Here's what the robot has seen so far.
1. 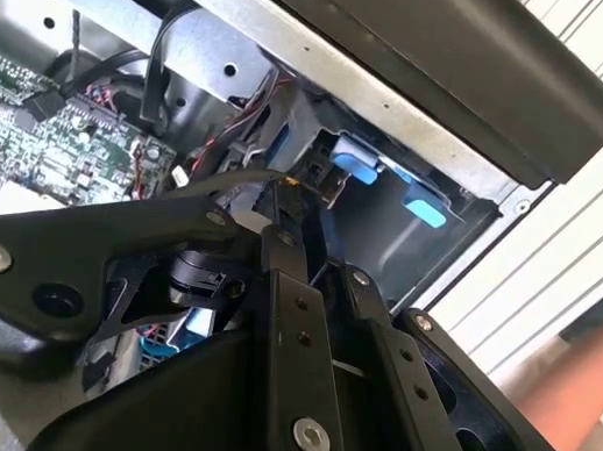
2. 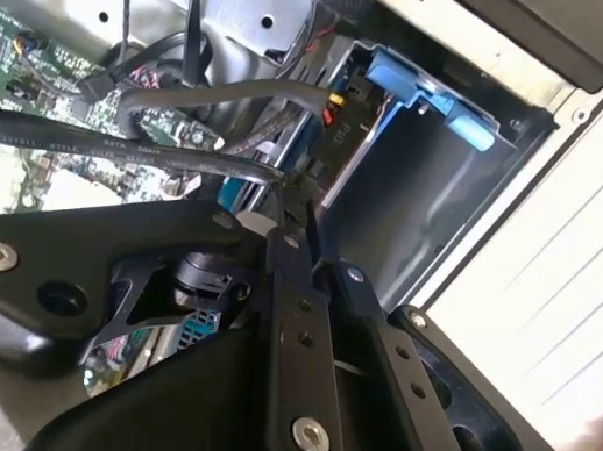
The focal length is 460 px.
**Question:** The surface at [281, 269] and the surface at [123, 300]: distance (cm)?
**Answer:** roughly 3.4 cm

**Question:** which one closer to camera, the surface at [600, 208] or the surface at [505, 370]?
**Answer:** Looks like the surface at [600, 208].

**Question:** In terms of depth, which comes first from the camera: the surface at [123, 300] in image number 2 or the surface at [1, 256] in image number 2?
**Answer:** The surface at [1, 256] in image number 2 is in front.

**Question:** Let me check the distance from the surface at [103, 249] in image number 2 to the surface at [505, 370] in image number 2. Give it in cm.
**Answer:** They're about 41.0 cm apart.

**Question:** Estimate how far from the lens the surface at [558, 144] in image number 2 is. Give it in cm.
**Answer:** 14.9 cm.

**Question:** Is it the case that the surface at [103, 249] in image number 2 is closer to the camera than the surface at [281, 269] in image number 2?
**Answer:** Yep.

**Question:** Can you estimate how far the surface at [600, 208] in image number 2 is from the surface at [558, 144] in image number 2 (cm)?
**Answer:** approx 23.8 cm

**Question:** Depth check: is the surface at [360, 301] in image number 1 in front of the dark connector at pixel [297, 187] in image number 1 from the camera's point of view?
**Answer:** Yep.

